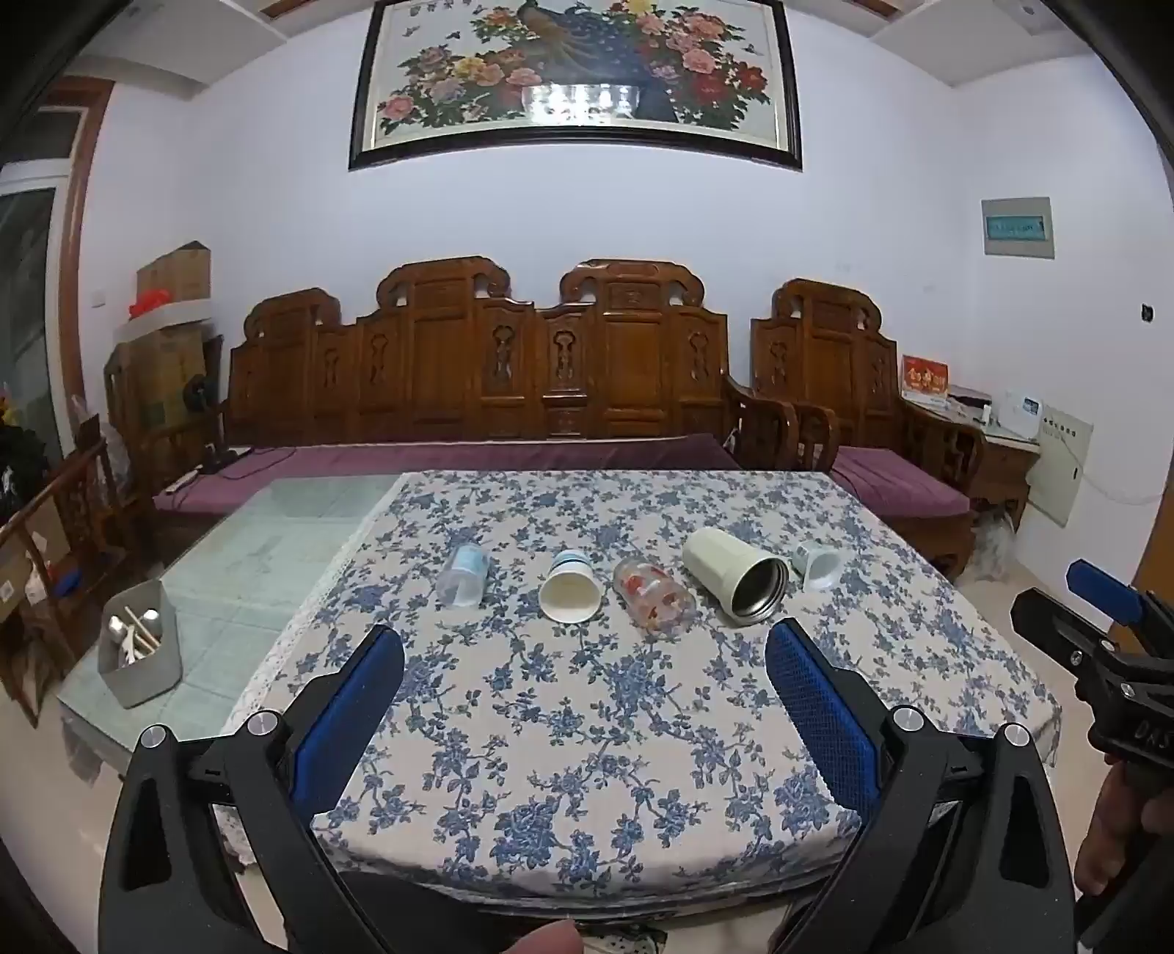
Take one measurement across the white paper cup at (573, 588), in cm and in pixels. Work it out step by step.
True size ~ 6.9 cm
Endpoints: (546, 575), (600, 601)
Apparent size = sqrt((600 - 546)**2 + (601 - 575)**2) = 60 px
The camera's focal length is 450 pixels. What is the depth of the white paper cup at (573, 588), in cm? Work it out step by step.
Distance from the camera = focal length * true size / apparent size = 450 * 6.9 / 60 = 51.8 cm
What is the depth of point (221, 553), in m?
0.62
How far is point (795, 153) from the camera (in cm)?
126.4
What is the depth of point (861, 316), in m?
1.51
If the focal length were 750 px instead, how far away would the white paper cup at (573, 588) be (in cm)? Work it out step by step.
Distance from the camera = focal length * true size / apparent size = 750 * 6.9 / 60 = 86.2 cm
